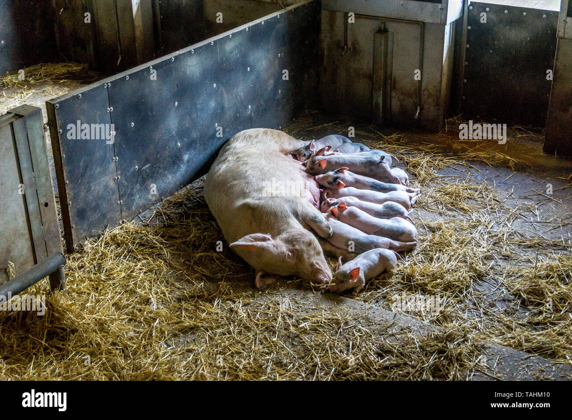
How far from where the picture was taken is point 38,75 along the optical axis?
29.9 feet

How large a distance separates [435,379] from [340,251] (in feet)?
4.82

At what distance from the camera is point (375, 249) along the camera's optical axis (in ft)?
15.5

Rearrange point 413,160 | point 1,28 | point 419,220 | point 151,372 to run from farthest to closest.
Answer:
point 1,28 → point 413,160 → point 419,220 → point 151,372

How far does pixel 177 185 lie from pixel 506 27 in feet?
13.2

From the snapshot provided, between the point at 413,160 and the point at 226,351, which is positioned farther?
the point at 413,160

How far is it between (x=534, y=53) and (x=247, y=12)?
11.4 feet

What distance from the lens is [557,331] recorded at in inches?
163

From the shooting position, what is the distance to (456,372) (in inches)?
147

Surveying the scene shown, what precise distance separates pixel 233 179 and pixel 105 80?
1.29 metres

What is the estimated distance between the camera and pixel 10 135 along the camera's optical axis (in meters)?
4.09

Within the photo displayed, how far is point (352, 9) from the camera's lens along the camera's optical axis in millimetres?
7324

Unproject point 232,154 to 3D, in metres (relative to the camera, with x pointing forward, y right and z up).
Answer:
(5.86, -0.49, 0.51)

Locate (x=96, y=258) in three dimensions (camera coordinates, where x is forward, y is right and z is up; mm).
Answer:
(5031, -1502, -385)

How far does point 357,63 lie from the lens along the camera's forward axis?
24.9ft

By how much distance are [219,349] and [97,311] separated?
0.98 m

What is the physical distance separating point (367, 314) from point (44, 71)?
692cm

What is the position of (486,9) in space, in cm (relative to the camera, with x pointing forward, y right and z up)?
(708, 224, 224)

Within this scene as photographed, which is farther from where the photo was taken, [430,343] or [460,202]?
[460,202]

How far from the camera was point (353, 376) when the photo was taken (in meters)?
3.79

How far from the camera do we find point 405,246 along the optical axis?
16.6 feet

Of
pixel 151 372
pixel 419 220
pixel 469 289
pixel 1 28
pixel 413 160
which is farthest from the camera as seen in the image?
pixel 1 28

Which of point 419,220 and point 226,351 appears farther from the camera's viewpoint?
point 419,220
